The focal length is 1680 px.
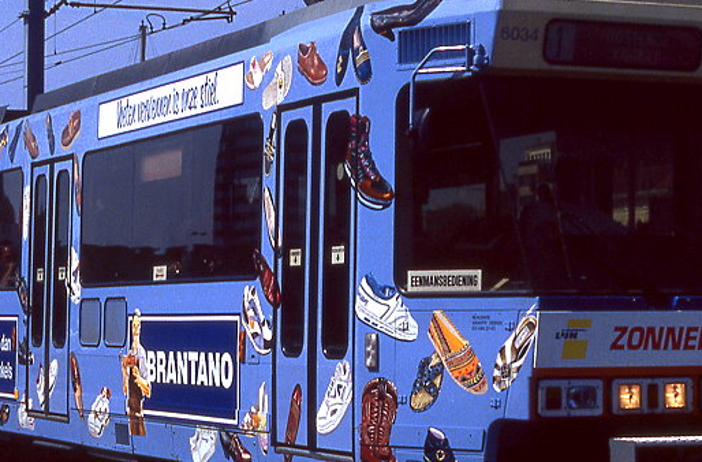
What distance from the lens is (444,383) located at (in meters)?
9.29

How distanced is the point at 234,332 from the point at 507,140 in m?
2.72

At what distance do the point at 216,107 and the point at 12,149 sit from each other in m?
4.22

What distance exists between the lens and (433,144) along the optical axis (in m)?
9.47

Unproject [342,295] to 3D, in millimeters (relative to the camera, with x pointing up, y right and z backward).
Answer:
(-383, -53, -9959)

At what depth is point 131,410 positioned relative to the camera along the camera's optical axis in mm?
12603

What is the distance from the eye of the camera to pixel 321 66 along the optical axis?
10366mm

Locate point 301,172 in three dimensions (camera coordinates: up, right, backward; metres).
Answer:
(0.36, -0.31, -10.50)

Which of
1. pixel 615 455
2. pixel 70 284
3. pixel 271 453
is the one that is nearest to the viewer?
pixel 615 455

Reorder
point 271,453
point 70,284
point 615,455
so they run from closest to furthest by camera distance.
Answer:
point 615,455, point 271,453, point 70,284

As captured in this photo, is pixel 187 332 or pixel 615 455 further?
pixel 187 332

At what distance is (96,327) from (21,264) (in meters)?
1.86

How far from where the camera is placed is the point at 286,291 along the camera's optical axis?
10.5 m

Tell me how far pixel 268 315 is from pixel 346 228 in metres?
1.08

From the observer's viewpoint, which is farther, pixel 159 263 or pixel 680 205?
pixel 159 263

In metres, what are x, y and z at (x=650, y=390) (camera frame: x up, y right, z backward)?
(-0.88, 1.66, -9.35)

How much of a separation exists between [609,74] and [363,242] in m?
1.71

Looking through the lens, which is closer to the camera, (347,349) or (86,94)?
(347,349)

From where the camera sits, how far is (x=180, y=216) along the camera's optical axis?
12021mm

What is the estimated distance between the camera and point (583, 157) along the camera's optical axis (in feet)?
31.0

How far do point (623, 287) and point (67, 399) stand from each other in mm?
5951

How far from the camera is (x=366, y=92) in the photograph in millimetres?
9889

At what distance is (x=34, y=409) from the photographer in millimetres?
14364
